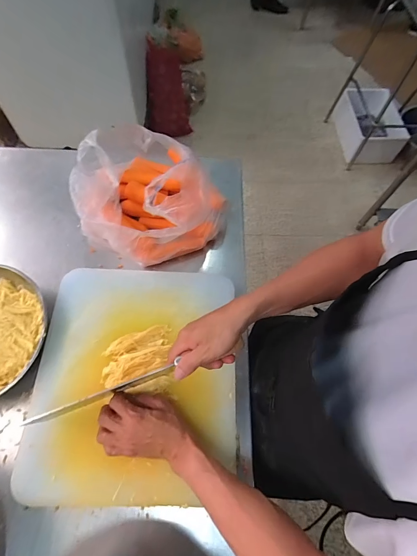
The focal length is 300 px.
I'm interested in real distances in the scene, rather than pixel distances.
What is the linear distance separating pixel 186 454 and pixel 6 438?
31.9 centimetres

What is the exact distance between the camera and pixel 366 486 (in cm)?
23.7

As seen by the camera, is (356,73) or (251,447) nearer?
(251,447)

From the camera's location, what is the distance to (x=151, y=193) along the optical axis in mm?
621

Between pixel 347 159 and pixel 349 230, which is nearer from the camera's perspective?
pixel 349 230

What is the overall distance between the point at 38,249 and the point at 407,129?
2.059m

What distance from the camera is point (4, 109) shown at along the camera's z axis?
162.5 centimetres

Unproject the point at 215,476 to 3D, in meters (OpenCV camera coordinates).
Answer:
(0.009, 0.271, 0.409)

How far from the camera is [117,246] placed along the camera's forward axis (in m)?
0.554

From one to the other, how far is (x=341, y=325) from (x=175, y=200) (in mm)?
358

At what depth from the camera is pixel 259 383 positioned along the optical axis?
52.1cm

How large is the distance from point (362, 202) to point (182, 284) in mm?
1658

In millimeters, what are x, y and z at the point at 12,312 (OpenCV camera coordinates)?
(-362, 64, 555)

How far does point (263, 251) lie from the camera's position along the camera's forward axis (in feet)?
5.607

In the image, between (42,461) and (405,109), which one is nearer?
(42,461)

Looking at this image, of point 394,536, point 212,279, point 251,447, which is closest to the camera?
point 394,536

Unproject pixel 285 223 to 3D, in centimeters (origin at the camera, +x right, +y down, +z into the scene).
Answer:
(46.5, -32.7, 180.7)

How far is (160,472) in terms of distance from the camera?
468mm

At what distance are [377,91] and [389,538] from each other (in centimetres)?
252.4

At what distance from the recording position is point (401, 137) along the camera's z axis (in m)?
1.819

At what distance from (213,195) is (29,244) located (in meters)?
0.406

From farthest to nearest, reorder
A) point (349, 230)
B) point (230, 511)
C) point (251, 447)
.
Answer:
point (349, 230)
point (251, 447)
point (230, 511)

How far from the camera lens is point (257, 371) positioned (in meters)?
0.553
